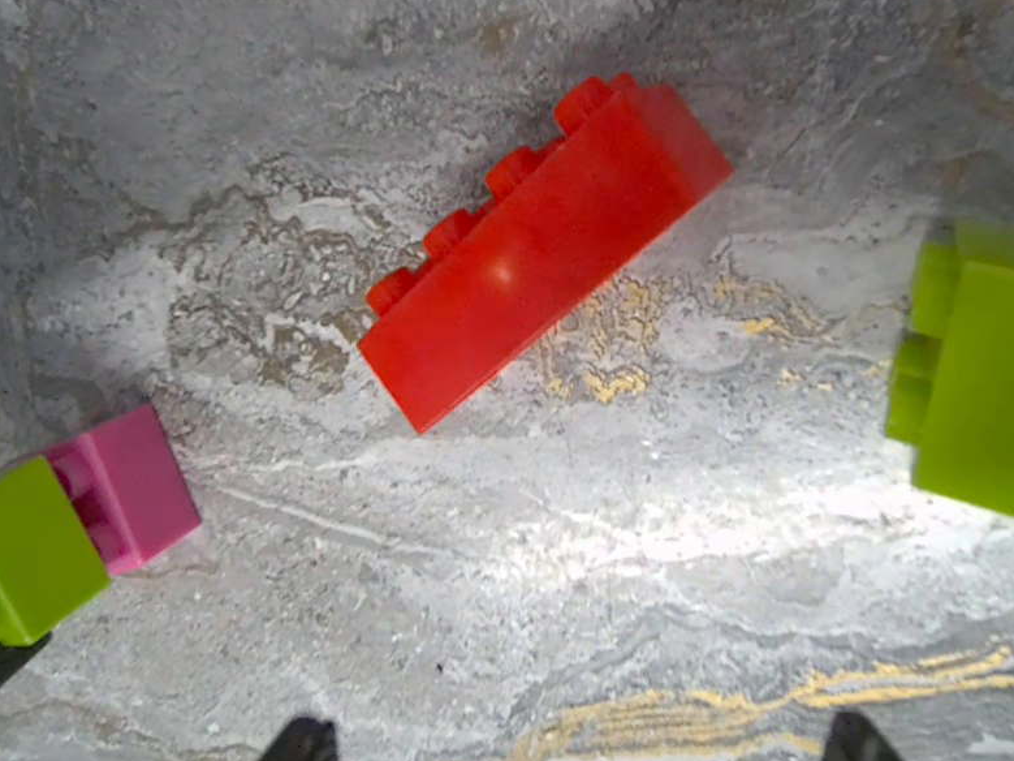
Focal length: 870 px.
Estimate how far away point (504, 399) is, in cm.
18.1
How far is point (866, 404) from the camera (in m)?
0.156
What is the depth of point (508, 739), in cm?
19.9
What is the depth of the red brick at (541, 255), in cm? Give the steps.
Real size ≈ 2.2 cm
Edge pixels: (489, 194), (582, 303)
Size in pixels = sqrt((582 - 489)^2 + (303 - 194)^2) = 143 px
Distance = focal length * real size / size in pixels = 870 * 2.2 / 143 = 13.4 cm
